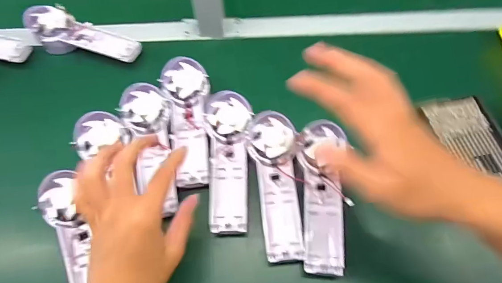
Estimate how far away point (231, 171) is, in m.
0.41
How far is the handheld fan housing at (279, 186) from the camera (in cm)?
40.6
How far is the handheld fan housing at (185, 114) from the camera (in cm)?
44.7
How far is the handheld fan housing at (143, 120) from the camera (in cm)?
42.9
